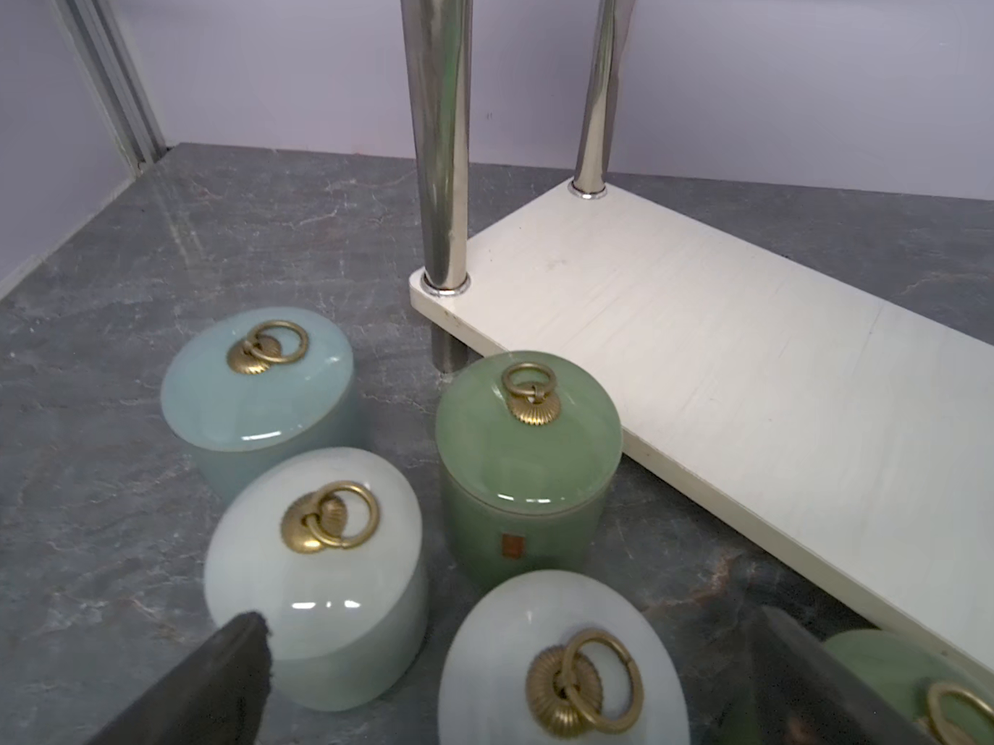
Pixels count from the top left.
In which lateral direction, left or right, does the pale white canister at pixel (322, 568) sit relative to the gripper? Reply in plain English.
To line up with the pale white canister at pixel (322, 568), the gripper must shift left.

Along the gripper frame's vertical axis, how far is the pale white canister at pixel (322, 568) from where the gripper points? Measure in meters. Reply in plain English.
In the gripper's frame, the vertical correction needed to align with the pale white canister at pixel (322, 568) is 0.040 m down.

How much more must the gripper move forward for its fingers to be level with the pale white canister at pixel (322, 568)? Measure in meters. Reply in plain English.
Ignoring sideways offset, the pale white canister at pixel (322, 568) is ahead of the fingertips along the gripper's axis by 0.051 m.

